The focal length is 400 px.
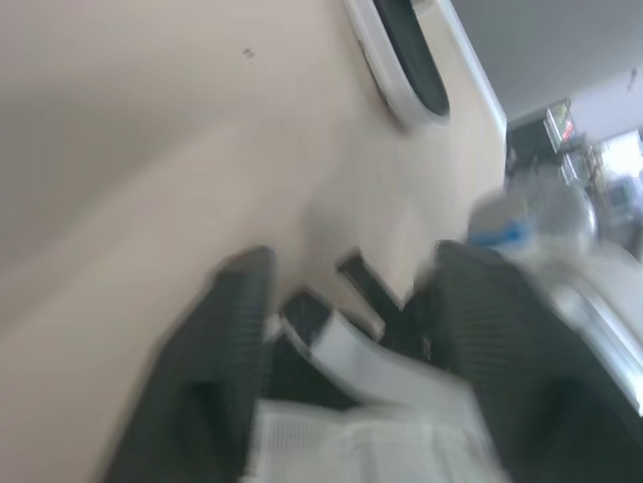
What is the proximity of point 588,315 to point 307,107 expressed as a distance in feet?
0.622

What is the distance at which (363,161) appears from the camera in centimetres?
29.3

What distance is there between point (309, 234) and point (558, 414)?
0.551 feet

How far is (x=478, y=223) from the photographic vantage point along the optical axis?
21.4 cm

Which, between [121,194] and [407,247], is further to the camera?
[407,247]

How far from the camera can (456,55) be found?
60.3 centimetres

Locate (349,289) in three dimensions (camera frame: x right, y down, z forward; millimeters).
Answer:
(15, 27, 230)

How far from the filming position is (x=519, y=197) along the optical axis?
210mm

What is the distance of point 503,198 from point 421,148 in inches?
7.01

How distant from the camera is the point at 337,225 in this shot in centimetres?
24.3

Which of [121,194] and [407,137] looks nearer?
[121,194]

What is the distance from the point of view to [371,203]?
0.284 m

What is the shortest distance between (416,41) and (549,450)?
13.82 inches

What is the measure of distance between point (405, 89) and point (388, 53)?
0.095ft

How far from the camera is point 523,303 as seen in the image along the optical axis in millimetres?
72

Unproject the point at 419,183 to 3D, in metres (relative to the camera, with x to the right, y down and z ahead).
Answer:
(0.086, -0.053, 0.358)

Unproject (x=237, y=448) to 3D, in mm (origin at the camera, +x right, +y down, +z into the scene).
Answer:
(-15, 36, 70)

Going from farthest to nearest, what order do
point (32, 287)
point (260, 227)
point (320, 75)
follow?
point (320, 75) > point (260, 227) > point (32, 287)

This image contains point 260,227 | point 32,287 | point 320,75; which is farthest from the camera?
point 320,75

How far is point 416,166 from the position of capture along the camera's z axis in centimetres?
36.4

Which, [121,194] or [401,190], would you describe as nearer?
[121,194]

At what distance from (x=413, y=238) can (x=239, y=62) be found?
0.181m

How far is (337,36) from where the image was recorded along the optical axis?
31.4 cm
